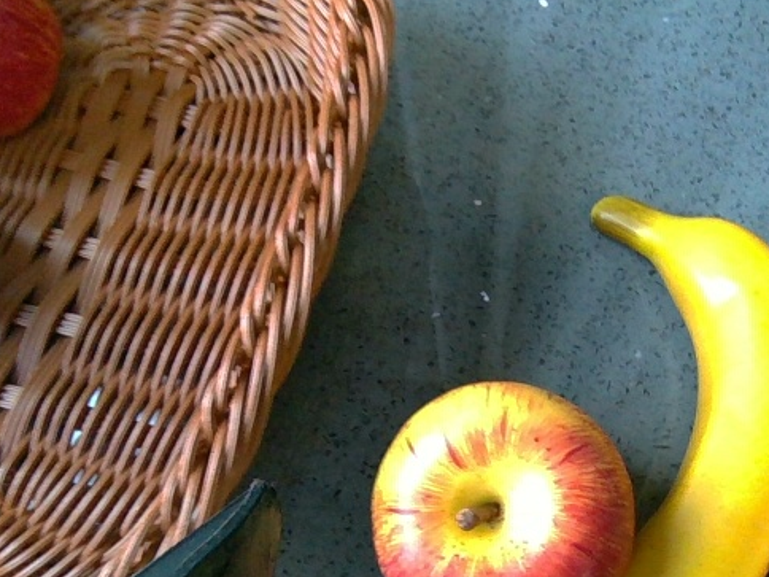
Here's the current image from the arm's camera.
Camera distance of the wicker basket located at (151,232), in meters? -> The depth is 0.233 meters.
how far till the fingertips are even with the red apple located at (504,491)
Report lengths in meters. -> Approximately 0.046 meters.
What is the lateral distance, with direction, from the gripper tips to the red apple located at (504,491), in meters? -> That's 0.001 meters left.
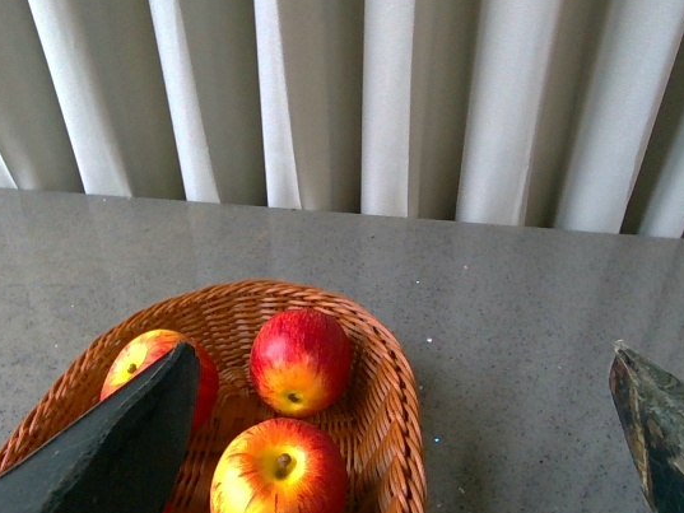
Camera distance of the wicker basket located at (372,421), in meters? -> The depth is 0.340 meters.
how far till the fingertips are even with the red apple located at (279,485)
Report lengths in meters. -> Approximately 0.083 meters.
What is the lateral distance, with direction, from the gripper tips to the red apple located at (279,485), in meters? -> That's 0.045 meters left.
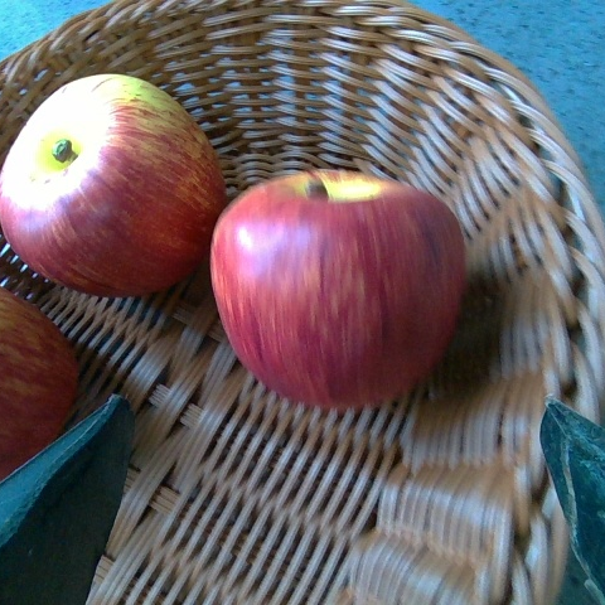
Camera distance of the wicker basket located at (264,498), in meters? -> The depth is 0.174 meters.
how far till the fingertips are even with the red apple located at (339,265)
Report lengths in meters. -> Approximately 0.031 meters.
What is the lateral distance, with direction, from the gripper tips to the wicker basket, in meters? -> That's 0.017 meters left.
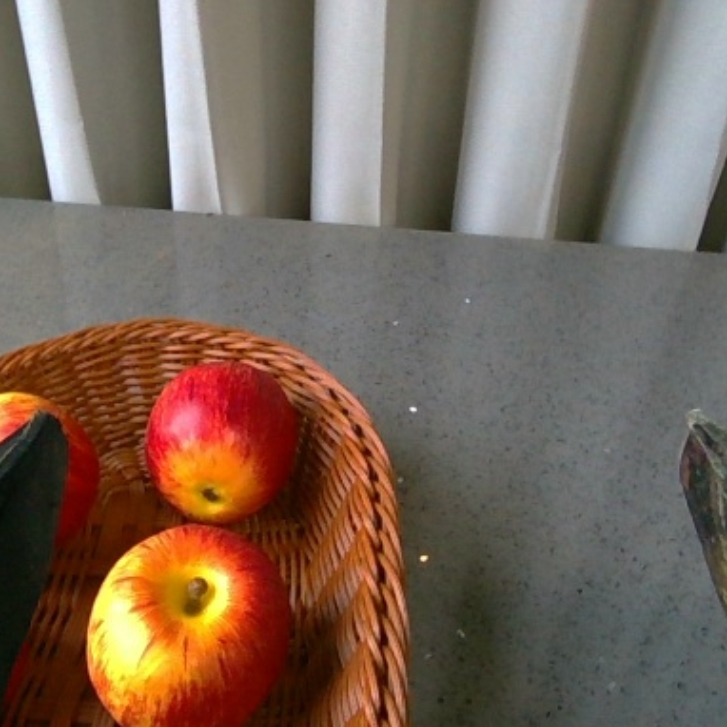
Camera distance of the red apple located at (191,611), in meters? -> The depth is 0.258 meters.
how far till the fingertips are even with the wicker basket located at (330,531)
Report lengths in meters. -> Approximately 0.160 meters.
What is the lateral distance, with direction, from the gripper tips to the red apple located at (191,611), in meters? -> That's 0.045 meters left.
